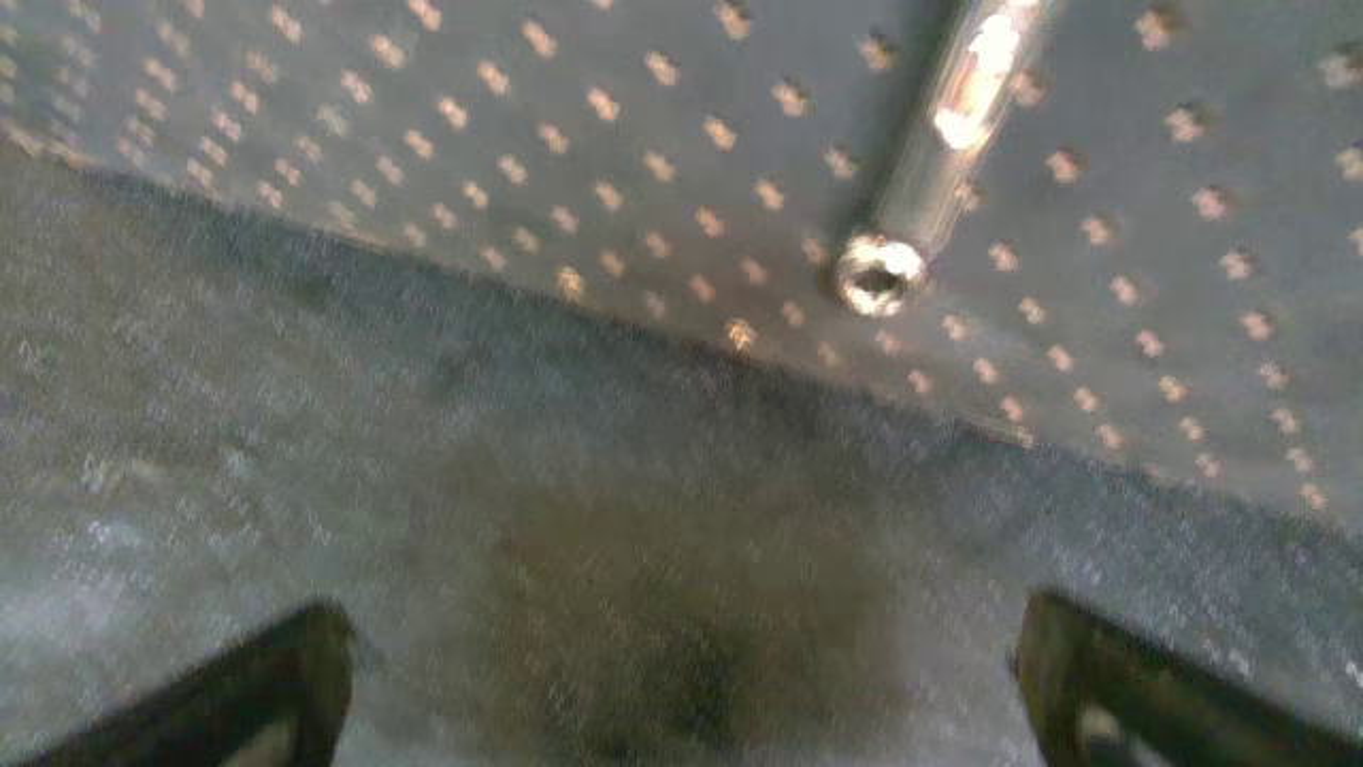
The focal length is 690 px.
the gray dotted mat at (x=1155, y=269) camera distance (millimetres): 138
